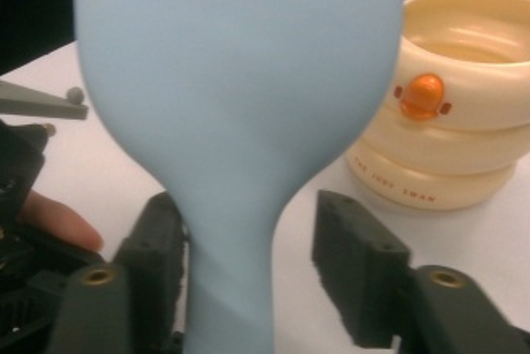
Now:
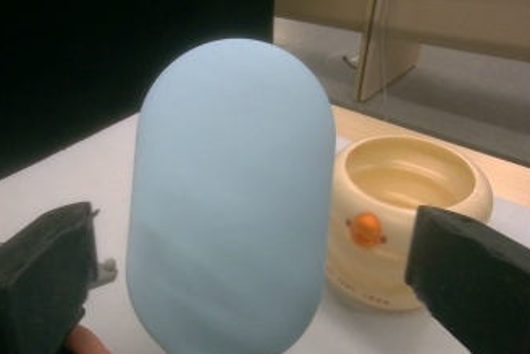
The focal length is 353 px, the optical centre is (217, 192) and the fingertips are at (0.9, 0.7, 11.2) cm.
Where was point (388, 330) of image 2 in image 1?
[427, 232]
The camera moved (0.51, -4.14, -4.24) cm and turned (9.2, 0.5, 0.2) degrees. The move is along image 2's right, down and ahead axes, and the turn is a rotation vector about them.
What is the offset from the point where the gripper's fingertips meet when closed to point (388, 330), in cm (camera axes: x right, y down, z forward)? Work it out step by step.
In image 1: (427, 232)
Lens distortion: small
Corrected for the turn = (427, 232) rotated by (-9.2, -0.5, -0.2) degrees = (430, 290)
Parallax in x = 430 - 388 = 42 px
Pixels from centre = 430 - 217 = 213 px
Depth = (focal length * move right - pixels from centre * move ahead) / parallax = (353 * 0.51 - 213 * (-4.24)) / 42 = (180.03 - (-903.12)) / 42 = 1083.15 / 42 = 25.8 cm
Right of the camera ≈ 12.6 cm
Down from the camera ≈ 10.2 cm
Offset = (right, down, depth) - fingertips = (12.6, 10.2, 25.8) - (0.9, 0.7, 11.2) = (11.7, 9.5, 14.6) cm
Would the fingertips close on that exact spot? no
